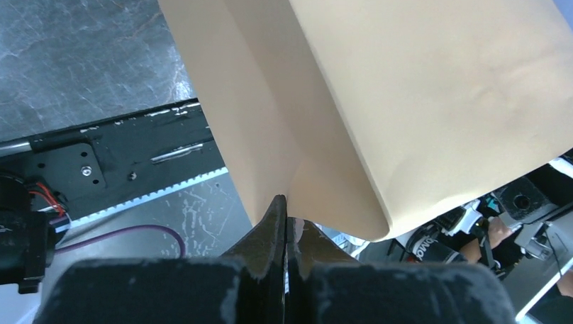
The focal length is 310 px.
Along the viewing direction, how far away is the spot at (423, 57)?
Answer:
10.6 centimeters
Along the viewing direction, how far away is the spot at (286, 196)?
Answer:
12.7 centimeters
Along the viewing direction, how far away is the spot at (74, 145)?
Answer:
33.9 centimeters
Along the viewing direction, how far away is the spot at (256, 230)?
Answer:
9.6 centimeters
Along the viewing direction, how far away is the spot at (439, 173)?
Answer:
10.1 centimeters
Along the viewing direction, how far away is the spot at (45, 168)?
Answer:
33.3 centimeters
